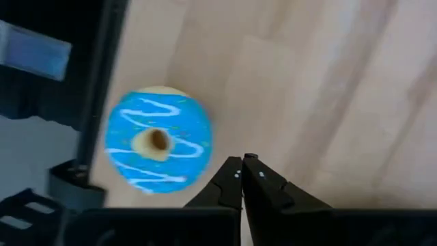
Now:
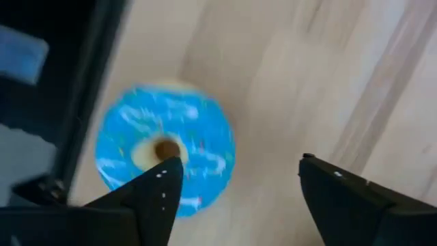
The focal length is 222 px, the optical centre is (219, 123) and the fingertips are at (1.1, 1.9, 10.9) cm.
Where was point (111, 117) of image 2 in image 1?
[115, 117]
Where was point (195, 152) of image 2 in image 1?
[179, 141]
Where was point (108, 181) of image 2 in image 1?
[117, 165]
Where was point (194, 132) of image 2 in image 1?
[179, 126]
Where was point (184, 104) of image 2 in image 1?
[169, 106]
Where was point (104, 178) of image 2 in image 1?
[114, 162]
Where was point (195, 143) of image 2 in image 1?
[179, 135]
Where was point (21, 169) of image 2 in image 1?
[55, 156]
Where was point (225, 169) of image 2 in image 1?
[204, 153]
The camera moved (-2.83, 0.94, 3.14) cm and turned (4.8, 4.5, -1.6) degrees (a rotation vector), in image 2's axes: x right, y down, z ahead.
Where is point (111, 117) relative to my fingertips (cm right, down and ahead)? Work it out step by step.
Match in image 1: (115, 117)
Lens distortion: small
Corrected for the turn = (115, 117) rotated by (-4.8, -4.5, 1.6) degrees = (93, 132)
Shift in x = 93 - 111 = -18 px
Pixels from centre = 93 - 219 = -126 px
Depth = (focal length × move right - pixels from centre × move ahead) / shift = (222 × (-2.83) - (-126) × 3.14) / (-18) = (-628.26 - (-395.64)) / (-18) = -232.62 / (-18) = 12.9 cm
Right of the camera = (x - centre x) × depth / focal length = (111 - 219) × 12.9 / 222 = -6.3 cm
Down from the camera = (y - centre y) × depth / focal length = (117 - 123) × 12.9 / 222 = -0.3 cm
From the fingertips = (right, down, depth) - fingertips = (-6.3, -0.3, 12.9) - (1.1, 1.9, 10.9) = (-7.4, -2.2, 2.0) cm
Between the fingers? no
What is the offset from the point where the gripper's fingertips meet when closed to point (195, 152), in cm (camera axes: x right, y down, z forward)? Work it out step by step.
Match in image 1: (179, 141)
Lens distortion: small
Corrected for the turn = (179, 141) rotated by (-4.8, -4.5, 1.6) degrees = (159, 159)
Shift in x = 159 - 195 = -36 px
Pixels from centre = 159 - 219 = -60 px
Depth = (focal length × move right - pixels from centre × move ahead) / shift = (222 × (-2.83) - (-60) × 3.14) / (-36) = (-628.26 - (-188.4)) / (-36) = -439.86 / (-36) = 12.2 cm
Right of the camera = (x - centre x) × depth / focal length = (195 - 219) × 12.2 / 222 = -1.3 cm
Down from the camera = (y - centre y) × depth / focal length = (152 - 123) × 12.2 / 222 = 1.6 cm
From the fingertips = (right, down, depth) - fingertips = (-1.3, 1.6, 12.2) - (1.1, 1.9, 10.9) = (-2.4, -0.3, 1.3) cm
Between the fingers? maybe
